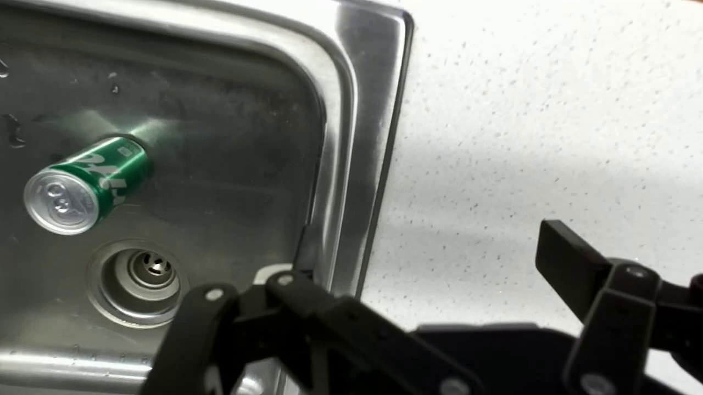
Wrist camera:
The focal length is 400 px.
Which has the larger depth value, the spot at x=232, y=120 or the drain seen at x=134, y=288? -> drain seen at x=134, y=288
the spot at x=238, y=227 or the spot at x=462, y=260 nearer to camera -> spot at x=462, y=260
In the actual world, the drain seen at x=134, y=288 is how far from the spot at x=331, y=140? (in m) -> 0.365
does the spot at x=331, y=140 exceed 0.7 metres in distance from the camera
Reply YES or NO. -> NO.
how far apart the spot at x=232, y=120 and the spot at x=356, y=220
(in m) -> 0.181
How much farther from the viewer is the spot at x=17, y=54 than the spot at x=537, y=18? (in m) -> 0.098
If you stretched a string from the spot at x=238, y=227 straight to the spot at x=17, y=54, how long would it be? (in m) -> 0.255
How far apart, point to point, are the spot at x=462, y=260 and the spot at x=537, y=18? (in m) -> 0.186
